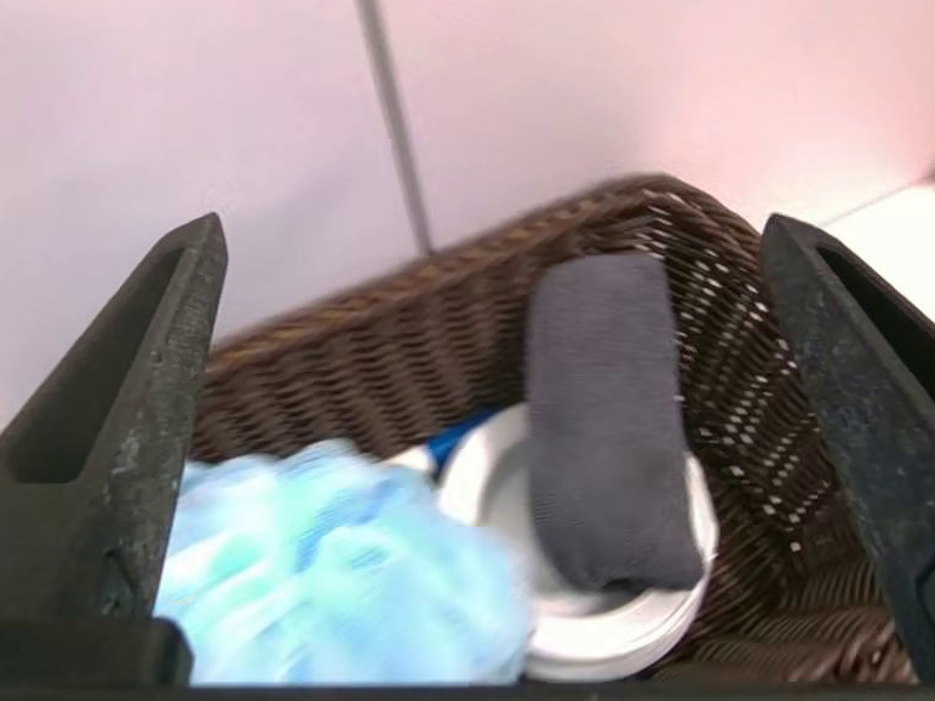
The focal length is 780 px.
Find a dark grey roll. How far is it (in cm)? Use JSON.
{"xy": [609, 448], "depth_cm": 27.7}
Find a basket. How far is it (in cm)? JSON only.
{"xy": [384, 363], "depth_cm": 34.3}
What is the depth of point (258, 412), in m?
0.331
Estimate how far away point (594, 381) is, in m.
0.288
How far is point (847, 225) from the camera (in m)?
0.437
